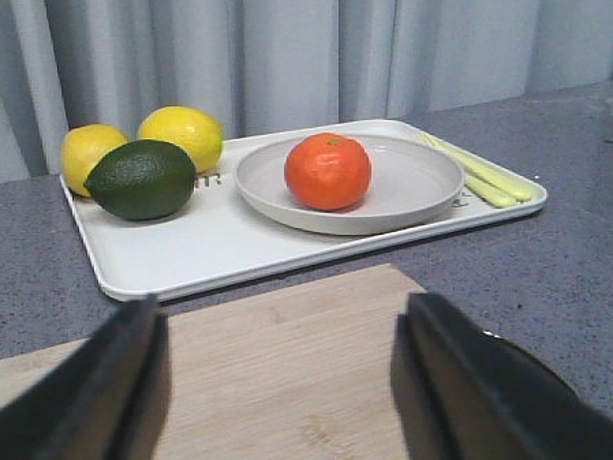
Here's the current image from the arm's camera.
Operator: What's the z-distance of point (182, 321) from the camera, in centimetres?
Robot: About 39.5 centimetres.
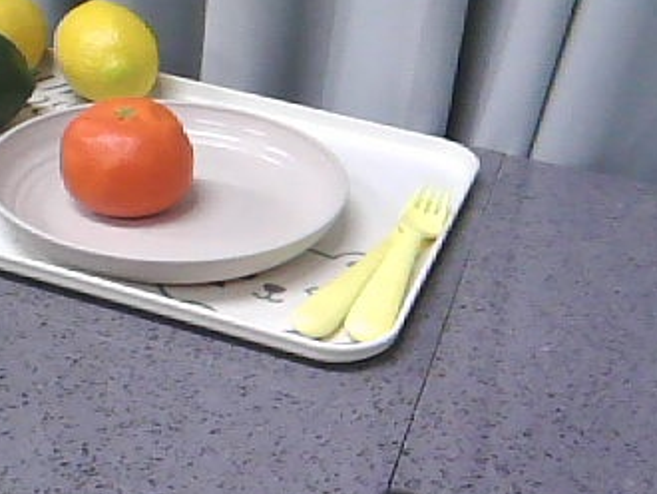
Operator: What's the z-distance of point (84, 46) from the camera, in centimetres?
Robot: About 63.7 centimetres.
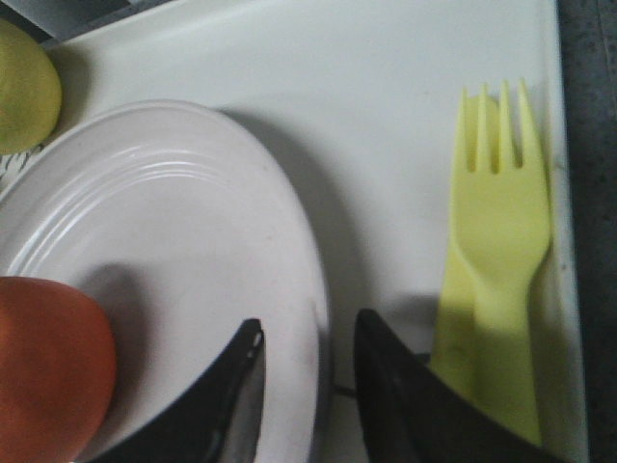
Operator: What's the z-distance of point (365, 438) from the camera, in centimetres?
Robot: About 10.5 centimetres.
